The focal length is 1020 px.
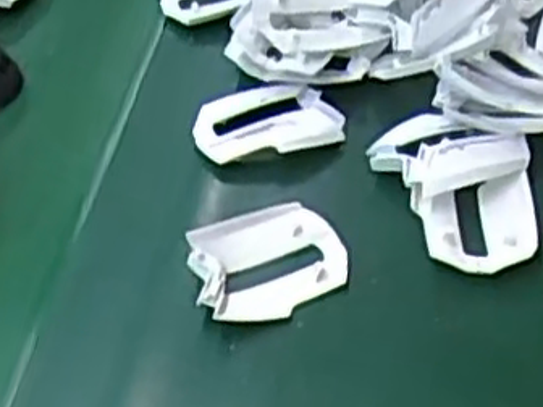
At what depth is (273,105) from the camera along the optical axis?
590 millimetres

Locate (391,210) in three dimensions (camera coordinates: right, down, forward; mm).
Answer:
(64, 4, 544)

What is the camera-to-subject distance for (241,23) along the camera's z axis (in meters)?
0.612

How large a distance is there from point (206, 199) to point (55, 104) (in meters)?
0.129

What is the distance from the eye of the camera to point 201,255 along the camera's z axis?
0.519 meters

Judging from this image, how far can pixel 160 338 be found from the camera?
1.641ft

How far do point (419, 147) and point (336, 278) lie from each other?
88 mm

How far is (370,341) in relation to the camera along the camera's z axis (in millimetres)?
502

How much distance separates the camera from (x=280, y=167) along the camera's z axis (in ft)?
1.881

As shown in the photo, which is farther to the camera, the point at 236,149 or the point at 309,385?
the point at 236,149

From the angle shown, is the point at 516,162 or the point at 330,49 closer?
the point at 516,162

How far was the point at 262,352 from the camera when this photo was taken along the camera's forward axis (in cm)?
49.6

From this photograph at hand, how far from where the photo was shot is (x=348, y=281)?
518 millimetres

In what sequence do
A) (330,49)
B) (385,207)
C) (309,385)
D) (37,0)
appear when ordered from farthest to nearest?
(37,0) → (330,49) → (385,207) → (309,385)

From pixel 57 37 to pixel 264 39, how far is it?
0.523 ft

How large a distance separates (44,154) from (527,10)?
307 millimetres

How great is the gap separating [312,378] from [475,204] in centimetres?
12.7

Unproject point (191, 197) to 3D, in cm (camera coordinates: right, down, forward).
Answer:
(-4.5, -0.3, 56.8)

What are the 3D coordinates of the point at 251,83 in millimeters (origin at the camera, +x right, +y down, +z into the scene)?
(-12, -70, 598)

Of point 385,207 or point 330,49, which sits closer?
point 385,207

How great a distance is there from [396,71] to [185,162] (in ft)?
0.432

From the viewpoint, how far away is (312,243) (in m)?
0.536

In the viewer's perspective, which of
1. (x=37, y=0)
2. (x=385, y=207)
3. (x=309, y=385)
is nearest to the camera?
(x=309, y=385)
